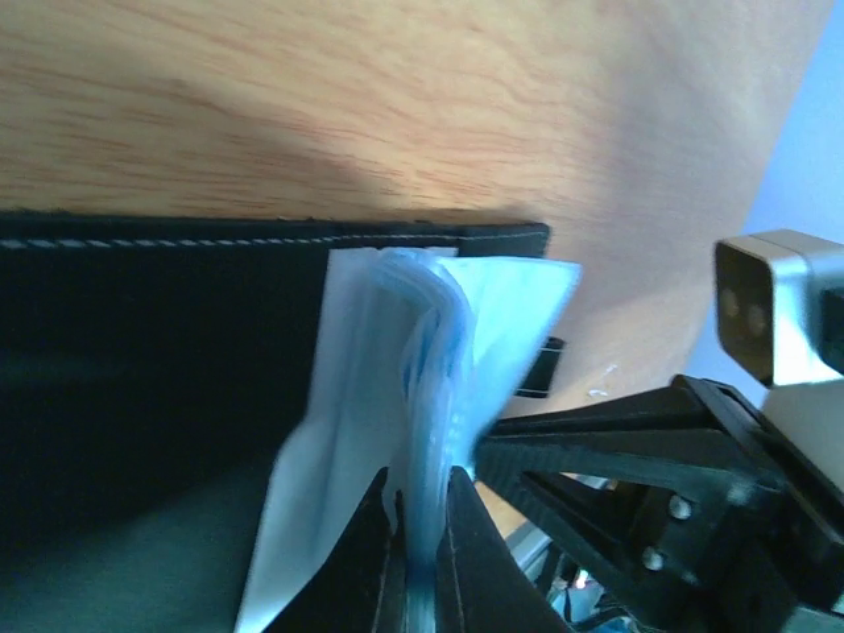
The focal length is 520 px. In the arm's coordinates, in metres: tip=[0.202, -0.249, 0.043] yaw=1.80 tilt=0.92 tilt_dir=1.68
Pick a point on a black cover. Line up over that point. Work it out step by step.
Black cover: pixel (158, 356)
Going straight down, the gripper lands at: (310, 423)
Gap right in the picture ≈ -0.025 m
Gap up in the picture ≈ 0.030 m
Picture right, in the arm's axes = (cos(yaw), sin(yaw)) = (cos(1.80), sin(1.80)) = (-0.227, 0.974)
Picture up, in the arm's axes = (-sin(yaw), cos(yaw)) = (-0.974, -0.227)
Move = gap right × picture right + gap up × picture up = -0.025 × (-0.227, 0.974) + 0.030 × (-0.974, -0.227) = (-0.024, -0.031) m
Target = tip + move = (0.202, -0.249) + (-0.024, -0.031) = (0.178, -0.280) m
Length of the move = √((-0.024)² + (-0.031)²) = 0.039 m
Lined up to begin with (within 0.02 m)? 0.039 ≥ 0.02, so no
